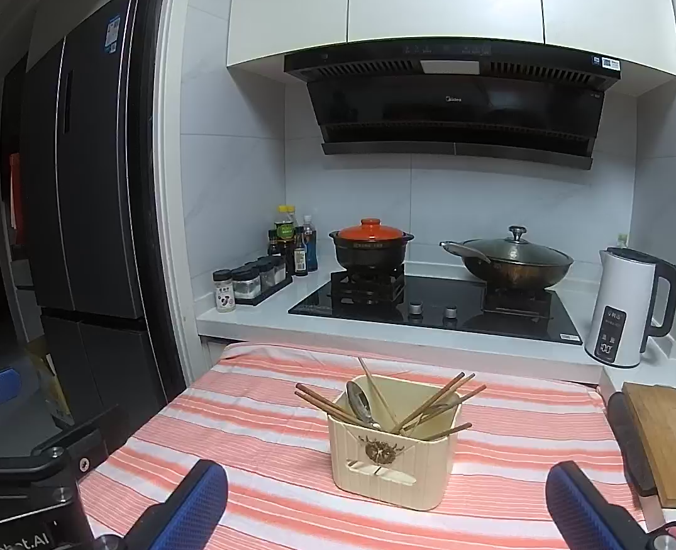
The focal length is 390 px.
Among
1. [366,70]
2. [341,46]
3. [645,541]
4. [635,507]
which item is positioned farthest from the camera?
[366,70]

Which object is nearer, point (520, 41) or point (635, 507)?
point (635, 507)

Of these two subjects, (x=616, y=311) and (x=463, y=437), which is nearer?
(x=463, y=437)

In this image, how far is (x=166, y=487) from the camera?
19.02 inches

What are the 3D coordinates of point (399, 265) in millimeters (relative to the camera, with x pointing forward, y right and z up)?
(1144, 182, 30)

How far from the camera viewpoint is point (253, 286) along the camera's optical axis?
1.117 metres

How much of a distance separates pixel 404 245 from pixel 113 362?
1.033 m

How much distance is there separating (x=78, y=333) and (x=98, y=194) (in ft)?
1.814

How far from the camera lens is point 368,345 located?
84.7cm

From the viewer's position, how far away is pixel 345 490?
0.480m

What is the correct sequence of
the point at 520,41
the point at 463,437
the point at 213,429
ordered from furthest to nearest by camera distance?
the point at 520,41
the point at 213,429
the point at 463,437

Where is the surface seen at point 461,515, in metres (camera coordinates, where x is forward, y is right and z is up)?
(0.412, 0.158, -0.309)

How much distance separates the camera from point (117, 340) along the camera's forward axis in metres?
1.102

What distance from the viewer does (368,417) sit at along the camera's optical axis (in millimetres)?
512

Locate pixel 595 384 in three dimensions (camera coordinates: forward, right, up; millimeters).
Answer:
(673, 553, -218)

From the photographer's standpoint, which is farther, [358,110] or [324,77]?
[358,110]

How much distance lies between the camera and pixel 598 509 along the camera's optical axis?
0.068 m

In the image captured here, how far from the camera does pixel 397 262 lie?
3.669 feet

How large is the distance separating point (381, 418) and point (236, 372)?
1.327ft

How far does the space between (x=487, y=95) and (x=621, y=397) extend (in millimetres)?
873

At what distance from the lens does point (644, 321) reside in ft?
2.008

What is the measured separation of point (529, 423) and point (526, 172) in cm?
88.7

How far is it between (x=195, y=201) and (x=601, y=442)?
109.0 centimetres
